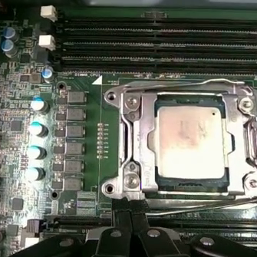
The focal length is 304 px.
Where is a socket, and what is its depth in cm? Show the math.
Position in the image: (192, 140)
Endpoints: (189, 192), (191, 82)
Span in pixels = sqrt((191 - 189)^2 + (192 - 82)^2) = 110 px
Physical span: about 6.7 cm
Distance from the camera = focal length * physical span / span in pixels = 304 * 6.7 / 110 = 18.5 cm
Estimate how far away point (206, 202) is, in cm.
17.4
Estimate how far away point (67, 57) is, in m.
0.197
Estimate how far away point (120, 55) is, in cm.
19.7
